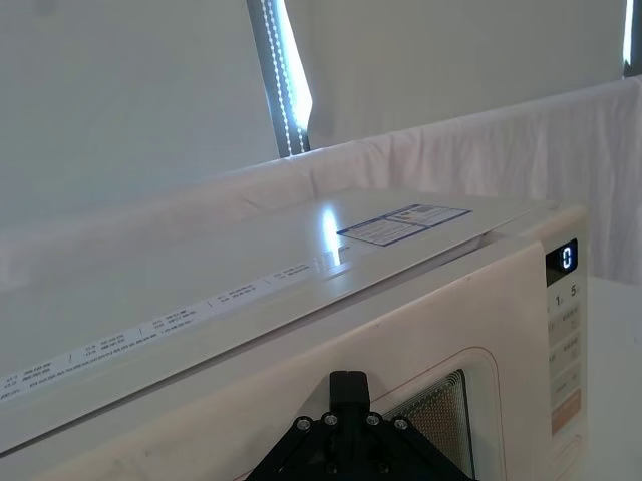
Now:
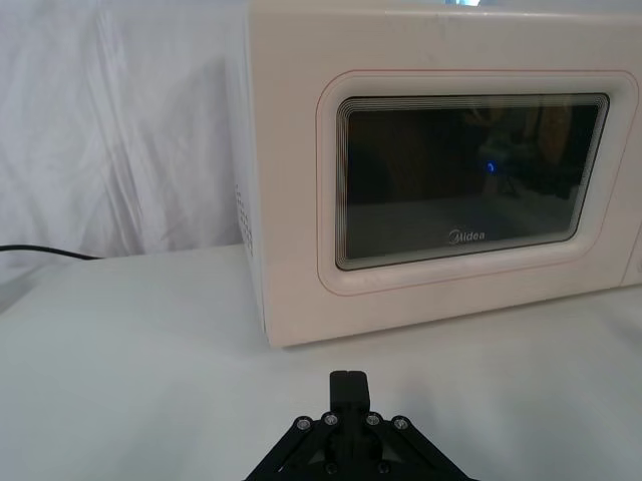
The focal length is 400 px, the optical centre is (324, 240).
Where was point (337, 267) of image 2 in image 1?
out of view
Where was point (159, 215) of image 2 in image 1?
out of view
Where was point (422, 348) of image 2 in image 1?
out of view
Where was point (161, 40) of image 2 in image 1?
out of view
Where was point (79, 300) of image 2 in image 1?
out of view
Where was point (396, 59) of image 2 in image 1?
out of view
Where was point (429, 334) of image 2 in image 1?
out of view
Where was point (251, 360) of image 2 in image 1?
out of view
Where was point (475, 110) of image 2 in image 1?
out of view
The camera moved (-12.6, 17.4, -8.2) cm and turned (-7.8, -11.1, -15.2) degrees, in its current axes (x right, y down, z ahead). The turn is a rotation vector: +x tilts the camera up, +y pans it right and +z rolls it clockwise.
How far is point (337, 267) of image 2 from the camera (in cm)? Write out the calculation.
Match in image 1: out of view, so can't triangulate
Depth by eye ≈ 29.8 cm
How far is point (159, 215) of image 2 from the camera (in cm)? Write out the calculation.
Match in image 1: out of view, so can't triangulate
Depth by eye ≈ 56.1 cm
